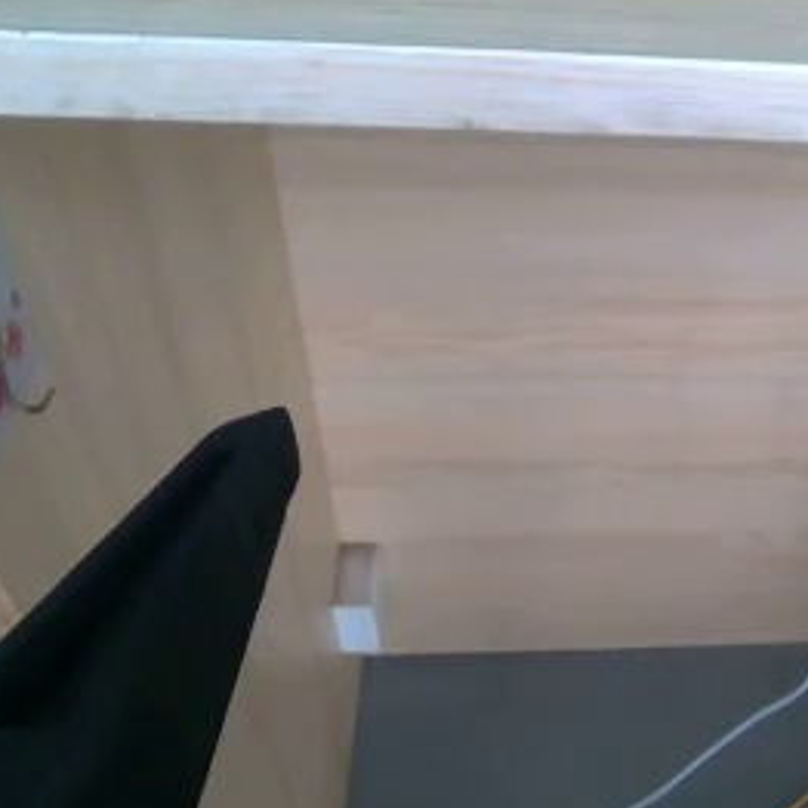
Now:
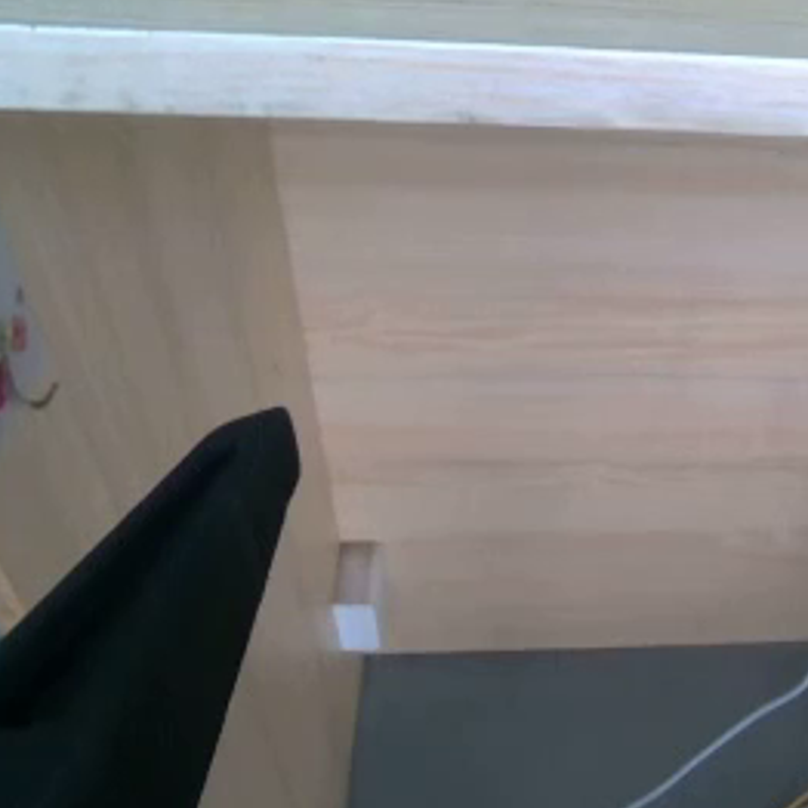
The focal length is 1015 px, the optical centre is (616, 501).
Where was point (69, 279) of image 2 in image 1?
[65, 283]
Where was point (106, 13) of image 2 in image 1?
[99, 19]
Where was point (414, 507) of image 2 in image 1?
[414, 509]
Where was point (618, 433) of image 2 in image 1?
[618, 435]
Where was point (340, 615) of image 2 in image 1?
[340, 616]
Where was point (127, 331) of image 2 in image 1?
[125, 335]
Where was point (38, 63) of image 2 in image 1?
[31, 68]
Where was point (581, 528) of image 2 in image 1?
[581, 530]
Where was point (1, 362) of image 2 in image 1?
out of view
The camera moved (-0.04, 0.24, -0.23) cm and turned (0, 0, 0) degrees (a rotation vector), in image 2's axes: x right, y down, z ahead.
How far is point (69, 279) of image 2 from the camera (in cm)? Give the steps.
Match in image 1: (65, 283)
Lens distortion: small
Without the rotation = (65, 283) rotated by (0, 0, 0) degrees = (65, 283)
Disparity in x = 65 - 69 = -4 px, too small to triangulate
Depth ≈ 38.6 cm
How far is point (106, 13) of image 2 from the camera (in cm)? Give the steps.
Match in image 1: (99, 19)
Lens distortion: too large to triangulate
Depth ≈ 22.1 cm
